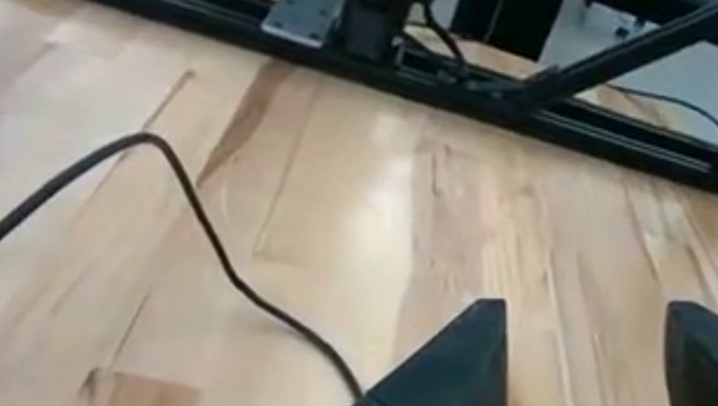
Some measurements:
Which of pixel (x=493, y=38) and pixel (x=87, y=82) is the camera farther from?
pixel (x=493, y=38)

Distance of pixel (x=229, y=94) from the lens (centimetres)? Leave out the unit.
58.8

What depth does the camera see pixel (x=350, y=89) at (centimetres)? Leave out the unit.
64.2

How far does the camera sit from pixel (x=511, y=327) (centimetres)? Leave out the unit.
45.0

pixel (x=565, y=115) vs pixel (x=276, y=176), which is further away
pixel (x=565, y=115)

